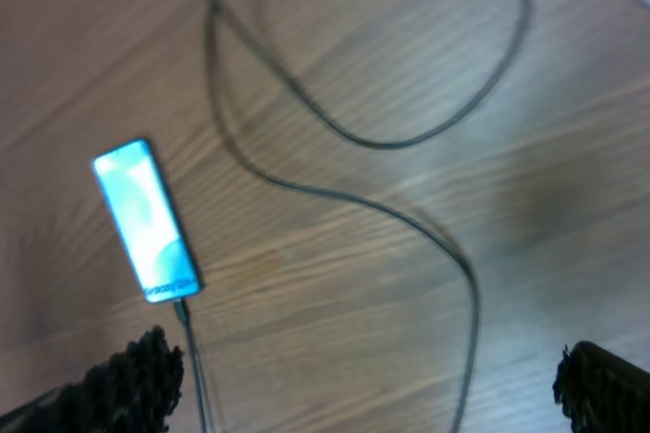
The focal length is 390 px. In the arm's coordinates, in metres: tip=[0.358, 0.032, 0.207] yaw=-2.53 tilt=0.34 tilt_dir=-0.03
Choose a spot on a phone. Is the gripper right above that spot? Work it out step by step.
Phone: at (125, 167)
Where the gripper would land: (457, 199)
Error right in the picture ≈ -0.315 m
Error up in the picture ≈ 0.013 m
Picture right, in the arm's axes = (cos(yaw), sin(yaw)) = (cos(-2.53), sin(-2.53)) = (-0.819, -0.574)
Picture up, in the arm's axes = (-sin(yaw), cos(yaw)) = (0.574, -0.819)
Move = error right · picture right + error up · picture up = -0.315 · (-0.819, -0.574) + 0.013 · (0.574, -0.819) = (0.265, 0.170) m
Target = tip + move = (0.358, 0.032) + (0.265, 0.170) = (0.623, 0.202) m
Length of the move = √(0.265² + 0.170²) = 0.315 m
Lined up (within 0.02 m)? 0.315 ≥ 0.02, so no
